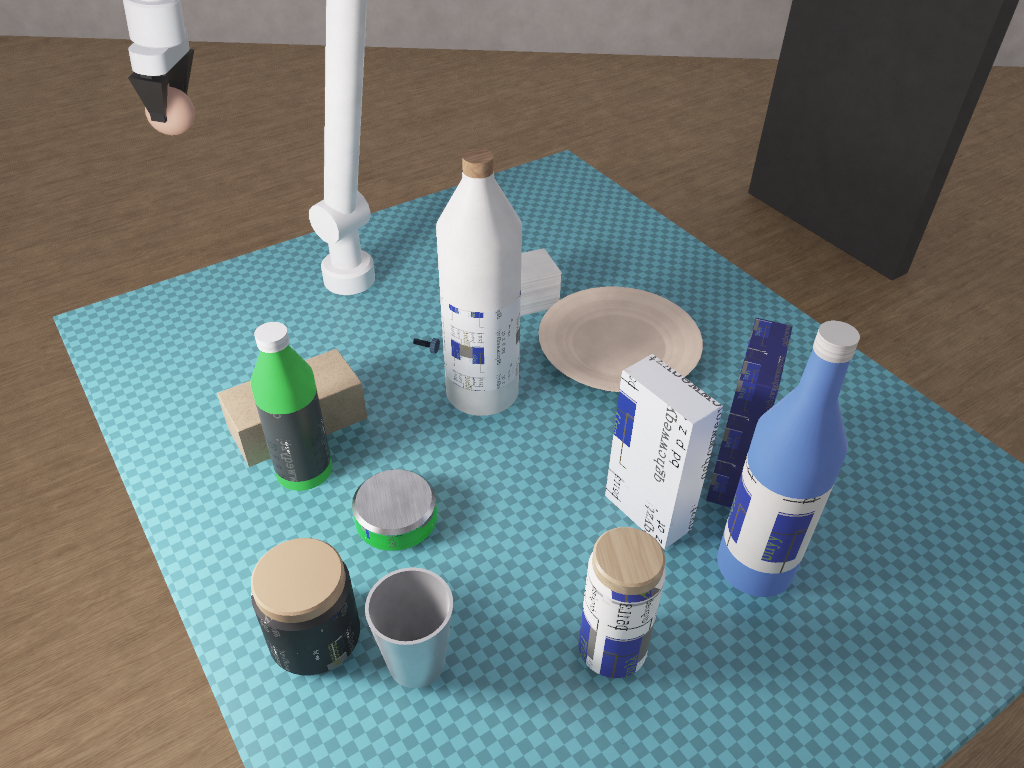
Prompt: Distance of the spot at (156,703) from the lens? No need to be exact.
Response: about 1403 mm

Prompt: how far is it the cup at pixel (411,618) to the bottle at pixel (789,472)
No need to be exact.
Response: about 354 mm

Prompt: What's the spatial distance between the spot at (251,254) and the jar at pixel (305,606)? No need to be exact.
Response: about 682 mm

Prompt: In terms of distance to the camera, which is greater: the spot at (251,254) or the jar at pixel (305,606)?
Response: the spot at (251,254)

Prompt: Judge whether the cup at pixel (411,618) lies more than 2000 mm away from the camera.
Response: no

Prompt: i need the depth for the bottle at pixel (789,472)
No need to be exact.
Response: about 693 mm

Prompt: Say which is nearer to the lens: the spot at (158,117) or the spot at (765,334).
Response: the spot at (765,334)

